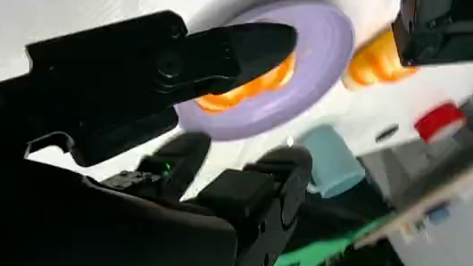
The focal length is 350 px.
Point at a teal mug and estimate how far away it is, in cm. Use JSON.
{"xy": [337, 170], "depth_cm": 52.8}
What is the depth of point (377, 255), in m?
3.56
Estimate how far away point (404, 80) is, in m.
0.54
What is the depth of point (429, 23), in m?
0.17
